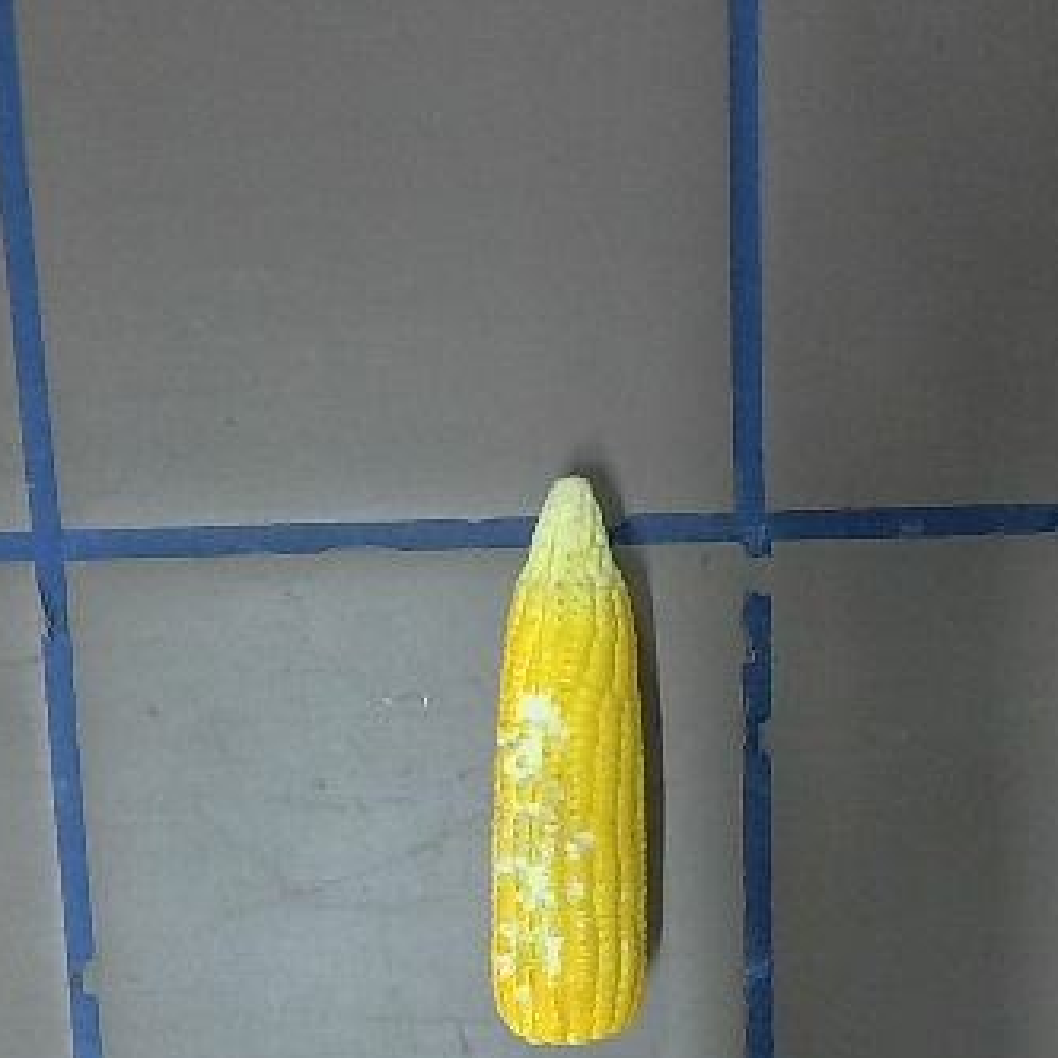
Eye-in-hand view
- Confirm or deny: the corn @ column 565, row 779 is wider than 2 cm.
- Yep.
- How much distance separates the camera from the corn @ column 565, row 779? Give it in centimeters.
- 46.4 cm.
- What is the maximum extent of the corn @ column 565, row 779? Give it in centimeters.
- 18.1 cm.
